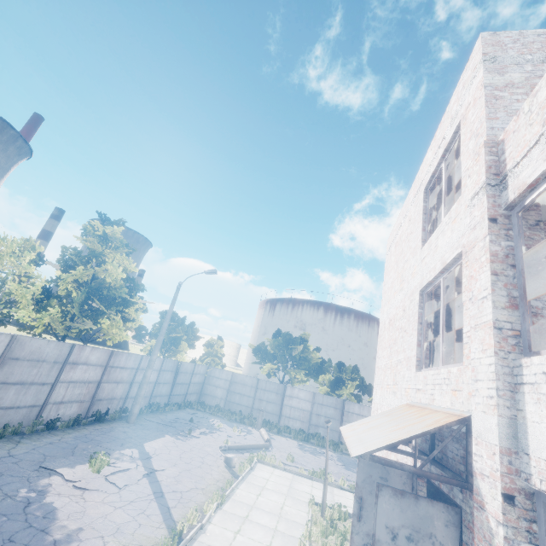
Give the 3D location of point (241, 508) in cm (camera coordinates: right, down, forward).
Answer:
(-109, 824, 954)

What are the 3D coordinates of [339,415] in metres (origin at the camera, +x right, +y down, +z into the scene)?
(6.38, 13.53, 26.00)

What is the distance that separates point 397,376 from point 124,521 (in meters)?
8.76

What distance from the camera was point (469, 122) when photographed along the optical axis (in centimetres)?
590

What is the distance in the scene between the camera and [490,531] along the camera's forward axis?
3.02 m

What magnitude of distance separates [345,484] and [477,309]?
14.4m

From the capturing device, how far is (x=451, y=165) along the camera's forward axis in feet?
26.7

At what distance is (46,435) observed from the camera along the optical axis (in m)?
11.7

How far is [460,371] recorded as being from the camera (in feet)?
15.3

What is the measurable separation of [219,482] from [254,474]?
7.69 ft

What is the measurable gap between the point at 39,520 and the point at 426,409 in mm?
9474

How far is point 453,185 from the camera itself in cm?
880

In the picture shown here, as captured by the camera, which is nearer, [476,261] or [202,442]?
[476,261]

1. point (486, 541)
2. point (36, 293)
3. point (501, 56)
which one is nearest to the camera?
point (486, 541)

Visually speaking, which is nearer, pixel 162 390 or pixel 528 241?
pixel 528 241

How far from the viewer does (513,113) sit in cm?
510

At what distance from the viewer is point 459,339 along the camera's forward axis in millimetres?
9680

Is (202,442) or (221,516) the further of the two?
(202,442)

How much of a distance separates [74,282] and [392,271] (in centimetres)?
1808

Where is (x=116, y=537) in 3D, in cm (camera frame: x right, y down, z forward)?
(-389, 656, 678)

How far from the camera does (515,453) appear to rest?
3.05 m

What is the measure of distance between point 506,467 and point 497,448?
0.58ft

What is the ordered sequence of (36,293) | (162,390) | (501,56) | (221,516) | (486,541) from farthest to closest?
(162,390), (36,293), (221,516), (501,56), (486,541)
